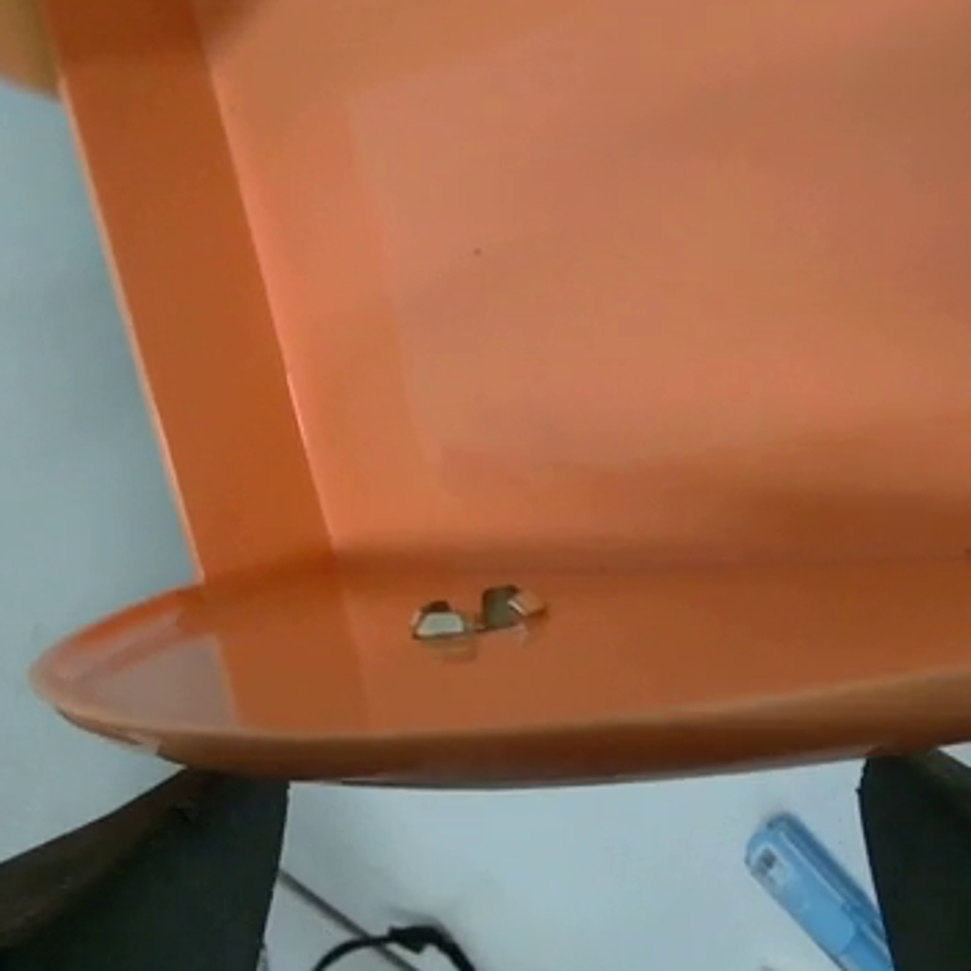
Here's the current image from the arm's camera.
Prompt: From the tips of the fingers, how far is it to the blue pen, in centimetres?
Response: 24.6cm.

